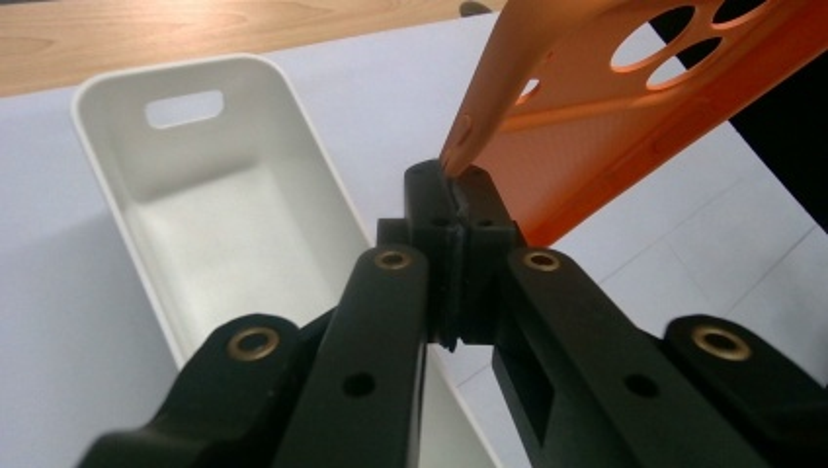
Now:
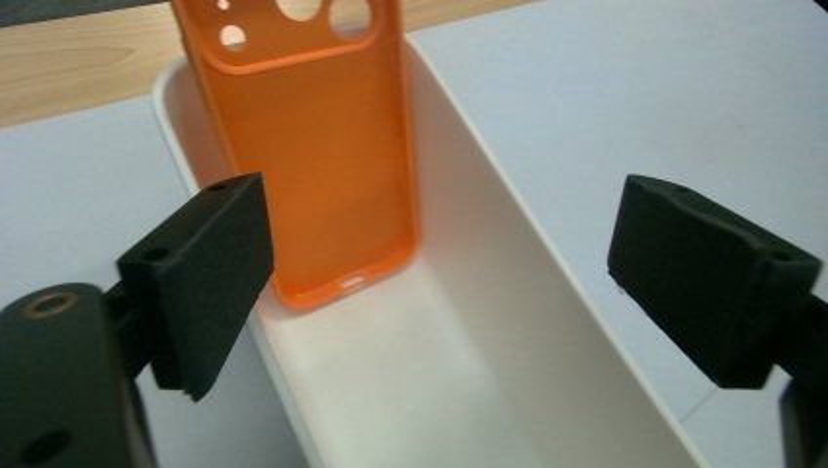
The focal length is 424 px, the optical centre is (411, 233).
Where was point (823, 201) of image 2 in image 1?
[634, 203]
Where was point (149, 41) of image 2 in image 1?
[69, 35]
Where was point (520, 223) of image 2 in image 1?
[347, 210]
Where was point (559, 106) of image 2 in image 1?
[434, 116]
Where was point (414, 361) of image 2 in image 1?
[288, 313]
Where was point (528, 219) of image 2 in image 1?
[350, 207]
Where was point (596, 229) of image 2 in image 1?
hidden
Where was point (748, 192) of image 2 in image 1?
hidden
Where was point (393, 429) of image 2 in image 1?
hidden
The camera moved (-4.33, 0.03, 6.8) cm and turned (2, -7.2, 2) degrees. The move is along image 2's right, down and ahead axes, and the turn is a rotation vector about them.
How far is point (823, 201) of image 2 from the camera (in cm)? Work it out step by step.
Same point in image 1: (634, 203)
Lens distortion: small
With the camera's turn undone = (634, 203) rotated by (-2, 7.2, -2) degrees = (706, 207)
Parallax in x = 706 − 823 = -117 px
Pixels from centre = 706 − 411 = 295 px
Depth = (focal length × move right − pixels from centre × move ahead) / parallax = (424 × (-4.33) − 295 × 6.8) / (-117) = (-1835.92 − 2006) / (-117) = -3841.92 / (-117) = 32.8 cm
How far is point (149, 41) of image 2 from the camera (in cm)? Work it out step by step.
Same point in image 1: (69, 35)
Lens distortion: small
With the camera's turn undone = (69, 35) rotated by (-2, 7.2, -2) degrees = (148, 79)
Parallax in y = 79 − 41 = 38 px
Pixels from centre = 79 − 233 = -154 px
Depth = (focal length × move down − pixels from centre × move ahead) / parallax = (424 × 0.03 − (-154) × 6.8) / 38 = (12.72 − (-1047.2)) / 38 = 1059.92 / 38 = 27.9 cm
